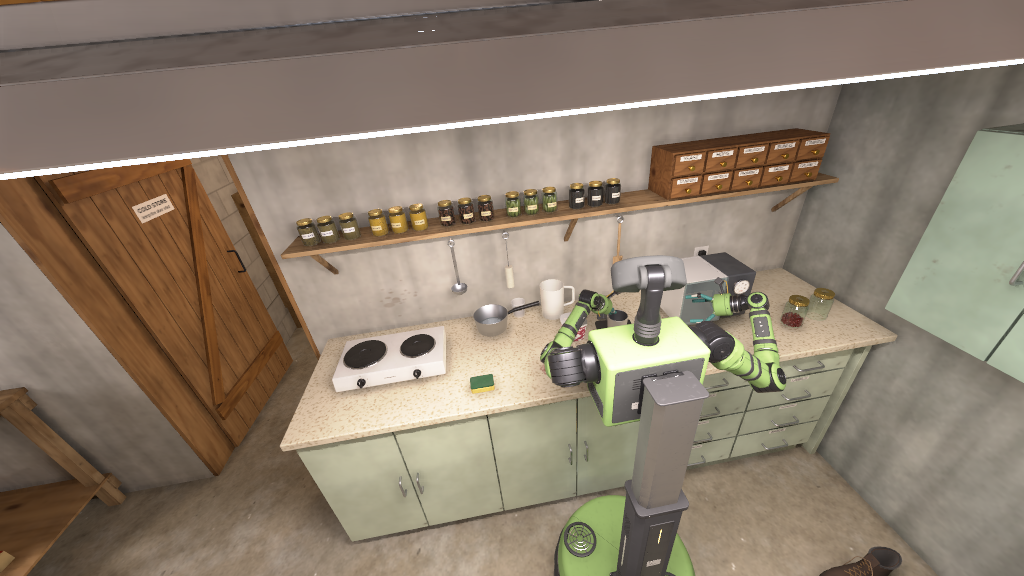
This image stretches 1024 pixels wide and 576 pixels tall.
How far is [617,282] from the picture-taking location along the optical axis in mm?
915

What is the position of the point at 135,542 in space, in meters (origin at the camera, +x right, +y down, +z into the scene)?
(-2.005, 1.355, 1.954)

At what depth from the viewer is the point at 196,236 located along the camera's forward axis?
88.42 inches

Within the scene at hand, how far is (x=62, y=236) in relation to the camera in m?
1.595

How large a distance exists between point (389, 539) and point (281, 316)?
7.670 ft

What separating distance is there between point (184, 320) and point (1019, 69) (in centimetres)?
367.9

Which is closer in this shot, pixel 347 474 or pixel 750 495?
pixel 347 474

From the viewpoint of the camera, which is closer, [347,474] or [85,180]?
[347,474]

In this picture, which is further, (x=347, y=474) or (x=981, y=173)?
(x=347, y=474)

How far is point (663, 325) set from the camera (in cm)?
102.4

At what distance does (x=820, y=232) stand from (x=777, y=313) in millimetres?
500

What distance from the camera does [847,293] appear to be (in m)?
1.749

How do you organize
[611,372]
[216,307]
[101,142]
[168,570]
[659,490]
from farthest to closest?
[216,307], [168,570], [659,490], [611,372], [101,142]

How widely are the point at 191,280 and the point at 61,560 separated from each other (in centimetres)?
154.9

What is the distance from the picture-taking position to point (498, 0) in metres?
0.230

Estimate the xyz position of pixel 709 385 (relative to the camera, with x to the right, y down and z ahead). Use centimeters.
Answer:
(87.9, 43.4, 163.3)

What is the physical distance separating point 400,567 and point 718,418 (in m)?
1.678

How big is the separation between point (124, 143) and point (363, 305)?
1.737 m

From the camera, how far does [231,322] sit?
8.125 feet

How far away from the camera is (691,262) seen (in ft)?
5.729

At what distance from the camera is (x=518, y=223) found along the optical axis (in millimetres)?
1514

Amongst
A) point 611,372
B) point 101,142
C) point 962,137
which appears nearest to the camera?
point 101,142

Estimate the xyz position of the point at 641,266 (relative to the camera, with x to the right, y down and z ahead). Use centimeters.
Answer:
(31.3, -5.2, 88.7)
